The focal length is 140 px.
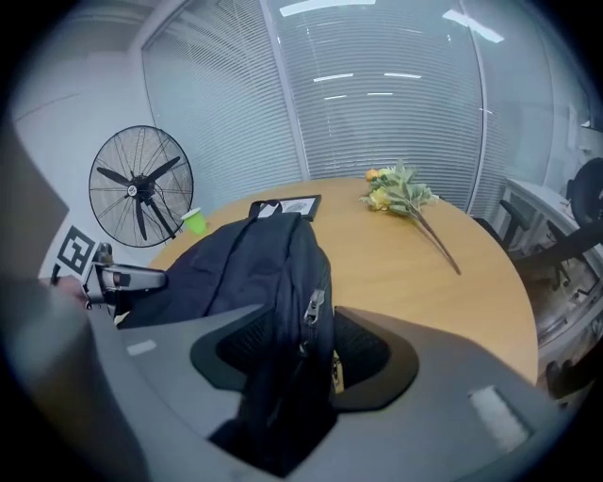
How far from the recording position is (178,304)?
14.7 centimetres

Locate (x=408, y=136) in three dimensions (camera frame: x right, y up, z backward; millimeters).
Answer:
(504, 490, -503)

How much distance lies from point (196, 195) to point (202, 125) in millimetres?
534

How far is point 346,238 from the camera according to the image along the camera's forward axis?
0.27m

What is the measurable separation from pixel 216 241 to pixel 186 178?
2.744 ft

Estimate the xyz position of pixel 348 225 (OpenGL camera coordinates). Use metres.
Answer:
(0.098, 0.029, -0.304)

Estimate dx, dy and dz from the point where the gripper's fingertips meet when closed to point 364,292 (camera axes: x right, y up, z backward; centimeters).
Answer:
(8.6, -1.7, -6.5)

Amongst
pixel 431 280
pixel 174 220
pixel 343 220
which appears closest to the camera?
pixel 431 280

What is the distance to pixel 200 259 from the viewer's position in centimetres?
20.2

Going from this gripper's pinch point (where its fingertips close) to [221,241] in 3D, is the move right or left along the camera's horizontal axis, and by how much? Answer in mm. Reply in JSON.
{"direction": "left", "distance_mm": 136}

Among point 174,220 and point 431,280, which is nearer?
point 431,280

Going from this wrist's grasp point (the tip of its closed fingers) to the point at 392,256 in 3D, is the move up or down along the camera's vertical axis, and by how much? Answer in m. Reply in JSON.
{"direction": "up", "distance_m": 0.024}

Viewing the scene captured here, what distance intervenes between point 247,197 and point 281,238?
23.32 inches

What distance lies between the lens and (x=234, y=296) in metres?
0.15

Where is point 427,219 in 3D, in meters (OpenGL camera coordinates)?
(0.275, 0.042, -0.257)

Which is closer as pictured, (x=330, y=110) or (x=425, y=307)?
(x=425, y=307)

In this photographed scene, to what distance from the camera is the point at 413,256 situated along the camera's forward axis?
0.20 meters

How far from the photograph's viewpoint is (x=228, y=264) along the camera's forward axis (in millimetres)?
196

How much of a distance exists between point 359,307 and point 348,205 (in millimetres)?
292

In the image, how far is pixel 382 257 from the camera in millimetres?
211

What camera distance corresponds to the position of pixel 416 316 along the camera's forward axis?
0.412 feet

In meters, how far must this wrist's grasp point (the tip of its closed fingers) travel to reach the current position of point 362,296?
0.10

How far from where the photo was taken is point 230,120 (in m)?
0.61

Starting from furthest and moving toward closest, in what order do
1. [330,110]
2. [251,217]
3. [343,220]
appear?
[330,110] > [343,220] > [251,217]

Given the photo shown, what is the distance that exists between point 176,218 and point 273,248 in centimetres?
105.1

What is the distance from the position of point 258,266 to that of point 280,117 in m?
0.77

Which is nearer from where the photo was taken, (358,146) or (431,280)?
(431,280)
